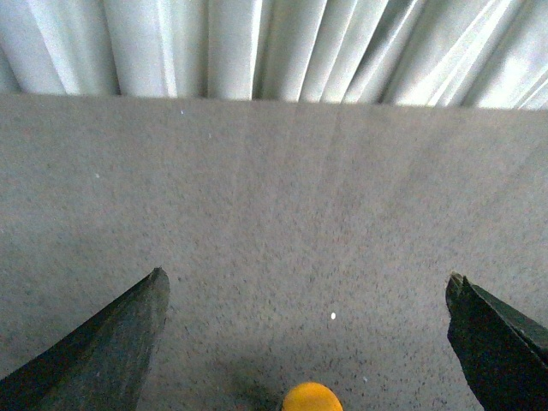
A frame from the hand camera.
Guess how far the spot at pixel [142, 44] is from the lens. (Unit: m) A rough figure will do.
0.45 metres
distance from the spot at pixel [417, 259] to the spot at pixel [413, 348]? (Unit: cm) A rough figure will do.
11 centimetres
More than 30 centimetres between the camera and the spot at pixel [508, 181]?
yes
